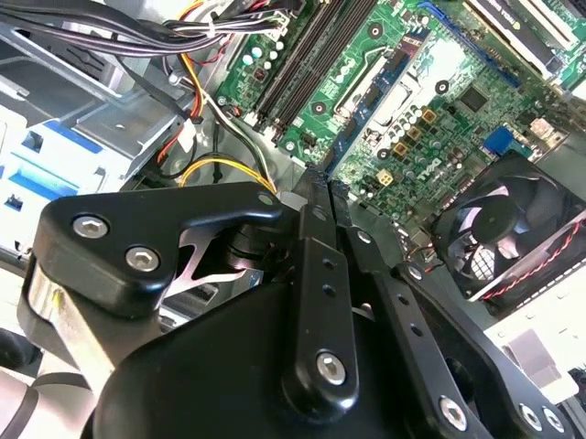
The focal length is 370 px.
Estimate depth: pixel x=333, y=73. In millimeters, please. 302 mm
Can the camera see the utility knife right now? no
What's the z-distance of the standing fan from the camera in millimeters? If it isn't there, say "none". none
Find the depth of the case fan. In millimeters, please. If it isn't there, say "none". 253 mm
